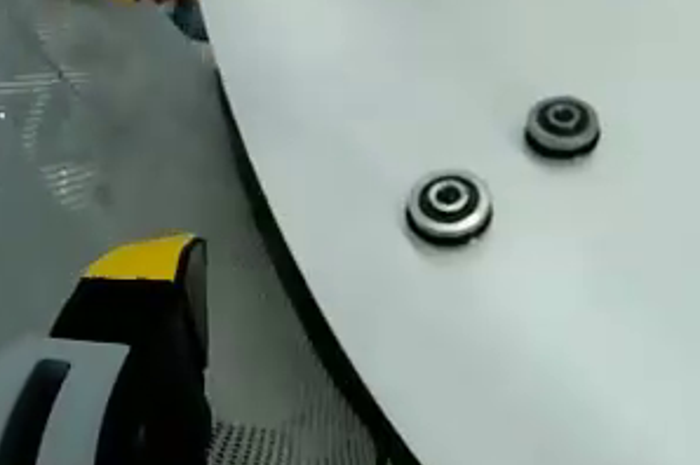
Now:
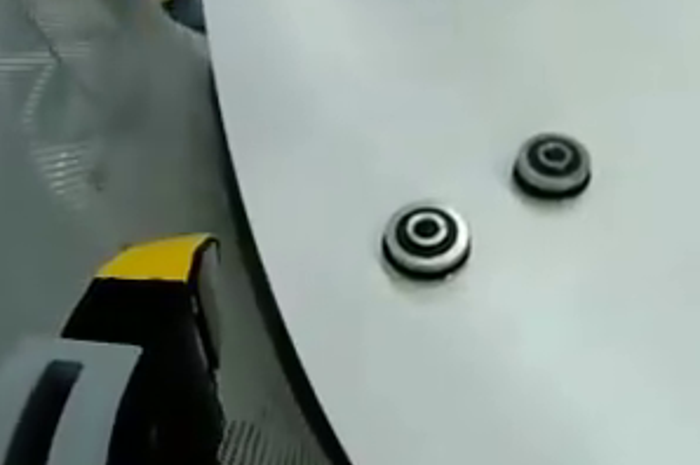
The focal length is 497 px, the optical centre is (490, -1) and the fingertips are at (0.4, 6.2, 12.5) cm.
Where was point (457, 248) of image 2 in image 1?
[479, 213]
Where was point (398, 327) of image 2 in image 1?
[426, 293]
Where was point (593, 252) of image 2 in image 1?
[607, 211]
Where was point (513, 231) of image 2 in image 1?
[529, 193]
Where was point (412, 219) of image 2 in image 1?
[433, 187]
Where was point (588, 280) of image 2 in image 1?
[608, 235]
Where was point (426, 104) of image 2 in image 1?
[431, 80]
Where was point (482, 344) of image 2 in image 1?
[508, 308]
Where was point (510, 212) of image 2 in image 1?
[525, 175]
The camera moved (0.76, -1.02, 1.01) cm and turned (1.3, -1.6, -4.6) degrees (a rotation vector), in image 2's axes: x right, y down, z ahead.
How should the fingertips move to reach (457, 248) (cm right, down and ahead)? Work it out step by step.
Match in image 1: (479, 213)
Lens distortion: too large to triangulate
Depth ≈ 21.5 cm
Right of the camera ≈ -1.6 cm
Down from the camera ≈ 11.8 cm
Offset = (right, down, depth) - fingertips = (-1.6, 11.8, 21.5) - (0.4, 6.2, 12.5) = (-2.0, 5.6, 9.0) cm
Between the fingers? no
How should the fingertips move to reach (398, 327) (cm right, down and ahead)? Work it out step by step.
Match in image 1: (426, 293)
Lens distortion: too large to triangulate
Depth ≈ 19.0 cm
Right of the camera ≈ -4.3 cm
Down from the camera ≈ 15.1 cm
Offset = (right, down, depth) - fingertips = (-4.3, 15.1, 19.0) - (0.4, 6.2, 12.5) = (-4.7, 8.9, 6.5) cm
Between the fingers? no
